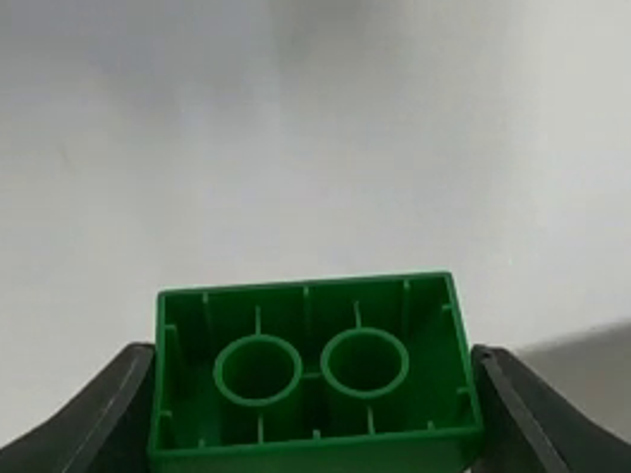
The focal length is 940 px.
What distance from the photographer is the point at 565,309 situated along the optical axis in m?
0.266

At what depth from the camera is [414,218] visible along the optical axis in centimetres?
23.2

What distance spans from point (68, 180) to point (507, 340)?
0.435ft

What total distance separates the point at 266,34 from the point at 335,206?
4.9 centimetres

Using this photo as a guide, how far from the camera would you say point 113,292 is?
0.228 meters

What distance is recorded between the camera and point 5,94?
190mm

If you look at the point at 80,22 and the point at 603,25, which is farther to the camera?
the point at 603,25

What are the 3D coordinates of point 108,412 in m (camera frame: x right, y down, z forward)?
(-0.025, 0.022, 0.116)

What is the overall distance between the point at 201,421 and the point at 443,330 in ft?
0.128

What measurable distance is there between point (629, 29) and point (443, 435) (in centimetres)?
12.3

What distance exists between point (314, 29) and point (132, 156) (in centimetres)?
4.8

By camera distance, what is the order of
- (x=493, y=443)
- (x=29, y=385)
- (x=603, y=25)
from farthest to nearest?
(x=29, y=385) > (x=603, y=25) > (x=493, y=443)

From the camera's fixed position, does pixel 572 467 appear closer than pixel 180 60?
Yes

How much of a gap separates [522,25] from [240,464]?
12.1cm

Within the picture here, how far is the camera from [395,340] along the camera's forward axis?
0.139 meters

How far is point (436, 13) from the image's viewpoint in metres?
0.198

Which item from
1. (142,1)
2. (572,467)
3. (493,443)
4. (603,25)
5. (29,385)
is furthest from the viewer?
(29,385)

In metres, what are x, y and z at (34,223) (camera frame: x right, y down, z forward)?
(-0.062, -0.003, 0.211)

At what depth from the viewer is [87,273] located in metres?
0.223

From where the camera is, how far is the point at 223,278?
23.2 centimetres

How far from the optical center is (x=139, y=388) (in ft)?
0.421

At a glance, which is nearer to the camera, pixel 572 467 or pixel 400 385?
pixel 572 467

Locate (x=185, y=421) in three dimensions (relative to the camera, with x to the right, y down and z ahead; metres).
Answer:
(-0.019, 0.027, 0.139)
